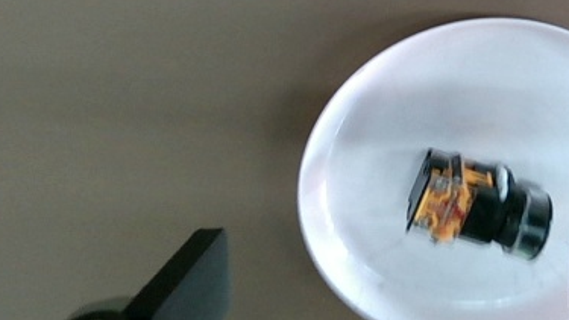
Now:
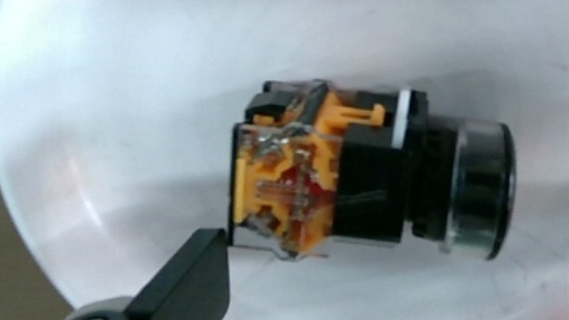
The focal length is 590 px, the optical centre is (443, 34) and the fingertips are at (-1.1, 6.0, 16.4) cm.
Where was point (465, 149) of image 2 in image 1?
[530, 205]
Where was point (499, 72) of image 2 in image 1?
[547, 165]
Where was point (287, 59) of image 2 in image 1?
[441, 140]
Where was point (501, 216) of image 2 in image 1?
[542, 241]
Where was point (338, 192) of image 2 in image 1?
[467, 214]
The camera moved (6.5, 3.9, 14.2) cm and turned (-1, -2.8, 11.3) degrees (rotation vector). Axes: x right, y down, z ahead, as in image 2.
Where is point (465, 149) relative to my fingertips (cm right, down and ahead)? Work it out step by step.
In image 1: (530, 205)
Lens distortion: small
With the camera's turn undone = (530, 205) rotated by (1, 2.8, -11.3) degrees = (590, 172)
Disparity in x = 590 - 465 = 125 px
Pixels from centre = 590 - 443 = 147 px
Depth = (focal length * move right - pixels from centre * move ahead) / disparity = (590 * 6.5 - 147 * 14.2) / 125 = (3835 - 2087.4) / 125 = 1747.6 / 125 = 14.0 cm
Right of the camera = (x - centre x) * depth / focal length = (465 - 443) * 14.0 / 590 = 0.5 cm
Down from the camera = (y - centre y) * depth / focal length = (149 - 34) * 14.0 / 590 = 2.7 cm
From the fingertips = (right, down, depth) - fingertips = (0.5, 2.7, 14.0) - (-1.1, 6.0, 16.4) = (1.6, -3.3, -2.4) cm
If I closed now, would that point be between the fingertips? no
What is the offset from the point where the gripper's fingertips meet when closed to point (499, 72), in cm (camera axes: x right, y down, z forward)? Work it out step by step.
In image 1: (547, 165)
Lens distortion: small
With the camera's turn undone = (547, 165) rotated by (1, 2.8, -11.3) degrees = (599, 130)
Disparity in x = 599 - 499 = 100 px
Pixels from centre = 599 - 443 = 156 px
Depth = (focal length * move right - pixels from centre * move ahead) / disparity = (590 * 6.5 - 156 * 14.2) / 100 = (3835 - 2215.2) / 100 = 1619.8 / 100 = 16.2 cm
Right of the camera = (x - centre x) * depth / focal length = (499 - 443) * 16.2 / 590 = 1.5 cm
Down from the camera = (y - centre y) * depth / focal length = (72 - 34) * 16.2 / 590 = 1.0 cm
From the fingertips = (right, down, depth) - fingertips = (1.5, 1.0, 16.2) - (-1.1, 6.0, 16.4) = (2.6, -5.0, -0.2) cm
If I closed now, would that point be between the fingertips? no
